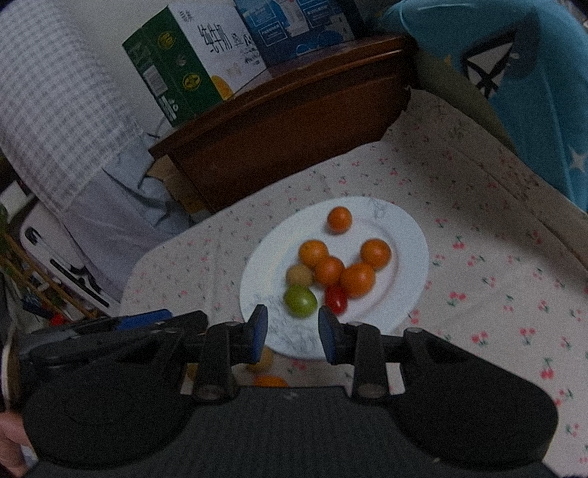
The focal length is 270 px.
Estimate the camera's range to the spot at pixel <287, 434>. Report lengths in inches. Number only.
1.7
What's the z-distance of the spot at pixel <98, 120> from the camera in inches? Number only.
20.3
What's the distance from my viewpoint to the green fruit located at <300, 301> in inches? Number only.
9.8
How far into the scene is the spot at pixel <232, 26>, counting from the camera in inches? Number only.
17.3
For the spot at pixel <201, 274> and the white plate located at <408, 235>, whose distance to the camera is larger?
spot at pixel <201, 274>
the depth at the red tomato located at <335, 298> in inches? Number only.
9.3
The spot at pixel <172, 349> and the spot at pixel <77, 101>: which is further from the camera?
spot at pixel <77, 101>
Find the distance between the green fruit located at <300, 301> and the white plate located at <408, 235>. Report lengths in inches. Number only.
5.0
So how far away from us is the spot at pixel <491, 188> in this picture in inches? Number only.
9.1
